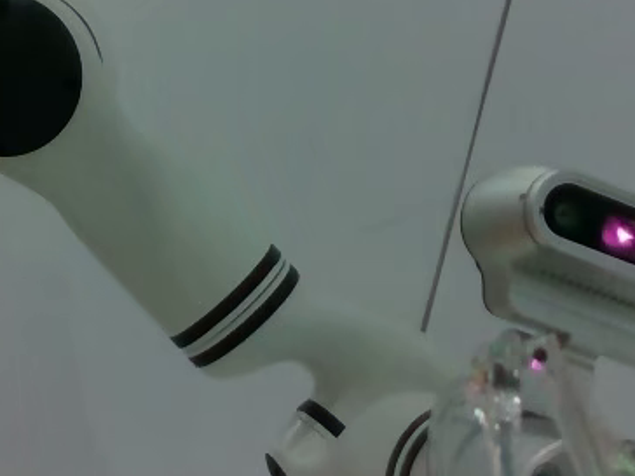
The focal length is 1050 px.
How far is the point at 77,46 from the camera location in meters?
0.374

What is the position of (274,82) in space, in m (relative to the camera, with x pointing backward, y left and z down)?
(-0.733, 0.030, -0.108)

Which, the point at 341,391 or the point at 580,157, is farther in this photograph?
the point at 580,157

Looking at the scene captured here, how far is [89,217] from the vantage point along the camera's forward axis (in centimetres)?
39.6

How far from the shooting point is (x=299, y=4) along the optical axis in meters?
0.733

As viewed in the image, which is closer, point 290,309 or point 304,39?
point 290,309

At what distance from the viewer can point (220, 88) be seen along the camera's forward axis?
73.2cm

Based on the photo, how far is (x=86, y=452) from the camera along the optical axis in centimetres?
72.8

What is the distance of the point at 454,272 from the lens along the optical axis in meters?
0.738

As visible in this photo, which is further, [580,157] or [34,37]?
[580,157]

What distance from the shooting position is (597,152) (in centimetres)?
74.1

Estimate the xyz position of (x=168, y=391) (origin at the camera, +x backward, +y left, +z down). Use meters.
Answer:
(-0.732, 0.104, 0.107)

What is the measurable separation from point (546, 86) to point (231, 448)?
33.2cm

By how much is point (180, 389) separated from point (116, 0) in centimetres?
27.6

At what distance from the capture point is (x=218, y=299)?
40.9 centimetres

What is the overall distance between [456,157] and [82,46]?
40.5cm

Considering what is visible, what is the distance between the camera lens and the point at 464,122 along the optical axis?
2.421ft

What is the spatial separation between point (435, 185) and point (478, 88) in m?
0.074

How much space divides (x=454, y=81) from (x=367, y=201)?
4.03 inches

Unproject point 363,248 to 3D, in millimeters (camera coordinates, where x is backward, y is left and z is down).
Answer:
(-736, -32, 7)

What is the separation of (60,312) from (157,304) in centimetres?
34.0
